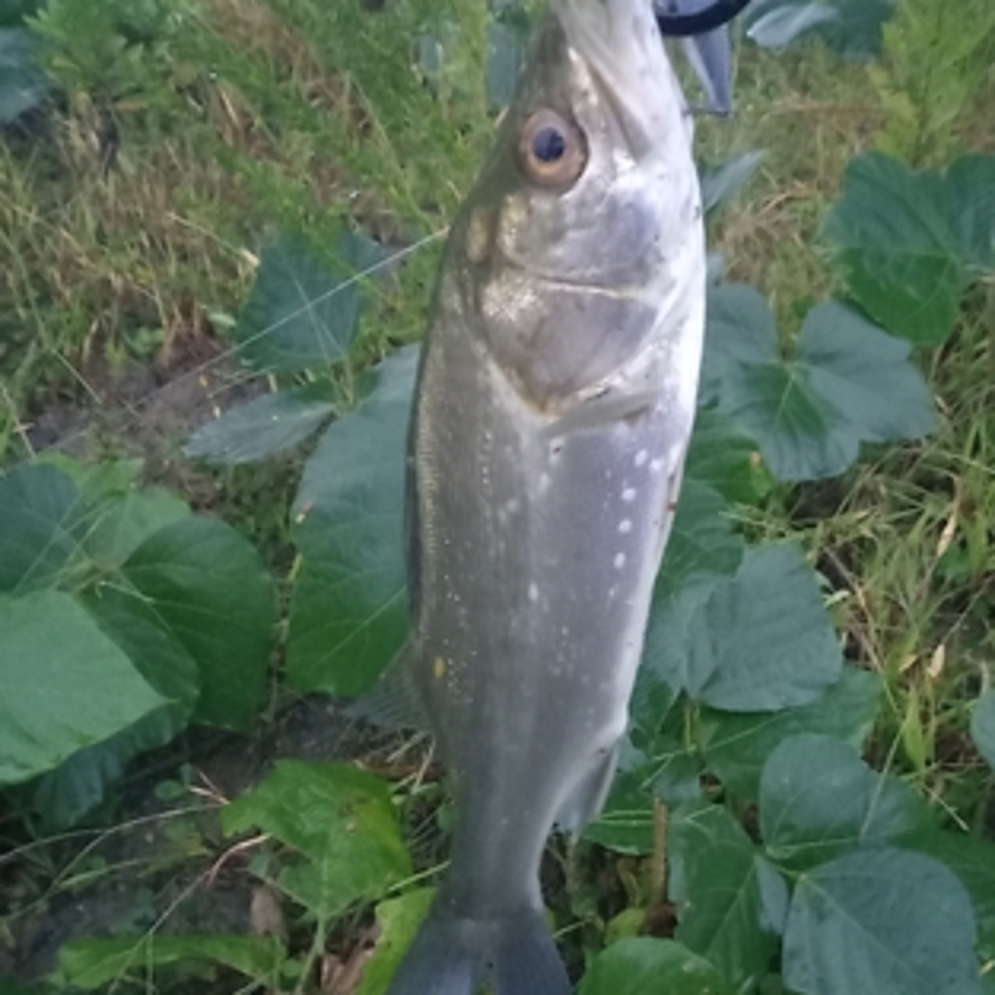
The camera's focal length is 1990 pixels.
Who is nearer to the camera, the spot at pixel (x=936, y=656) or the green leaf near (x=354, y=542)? The green leaf near (x=354, y=542)
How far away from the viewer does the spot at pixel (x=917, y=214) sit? About 82.7 cm
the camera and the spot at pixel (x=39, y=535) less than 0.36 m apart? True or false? False
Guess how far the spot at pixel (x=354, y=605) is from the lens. About 73.1 cm
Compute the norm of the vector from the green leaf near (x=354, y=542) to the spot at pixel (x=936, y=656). About 25.8 cm
